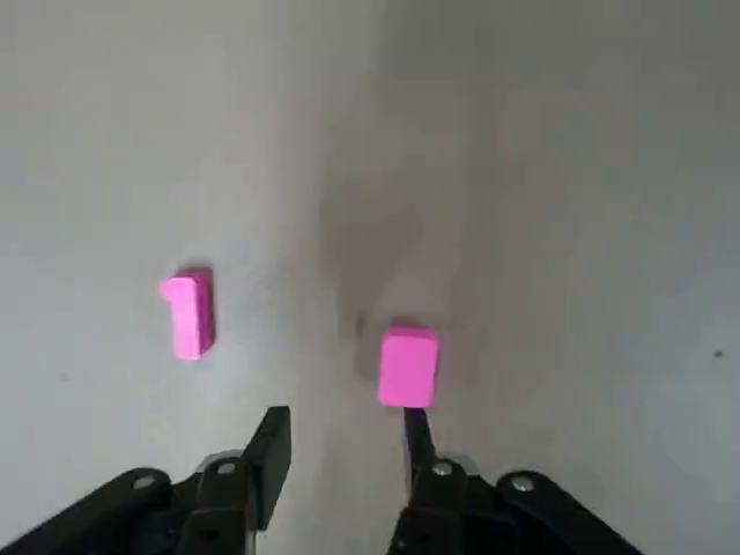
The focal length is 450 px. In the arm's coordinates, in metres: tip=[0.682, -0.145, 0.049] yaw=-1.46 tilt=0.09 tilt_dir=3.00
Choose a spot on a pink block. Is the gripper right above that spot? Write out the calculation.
Pink block: at (409, 367)
Spot straight below the gripper: (358, 371)
Offset right in the image ≈ 0.023 m
Offset up in the image ≈ 0.008 m
Image right, in the arm's axes = (cos(yaw), sin(yaw)) = (cos(-1.46), sin(-1.46)) = (0.111, -0.994)
Image up, in the arm's axes = (-sin(yaw), cos(yaw)) = (0.994, 0.111)
Move = offset right × image right + offset up × image up = 0.023 × (0.111, -0.994) + 0.008 × (0.994, 0.111) = (0.011, -0.022) m
Target = tip + move = (0.682, -0.145) + (0.011, -0.022) = (0.693, -0.167) m
Distance to move = √(0.011² + (-0.022)²) = 0.025 m
Lined up (within 0.02 m)? 0.025 ≥ 0.02, so no
